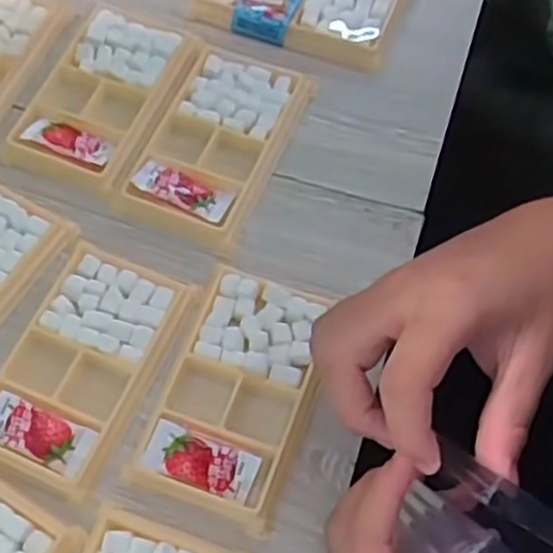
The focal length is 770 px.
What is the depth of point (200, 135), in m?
0.47
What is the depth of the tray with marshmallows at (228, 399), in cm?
40.9
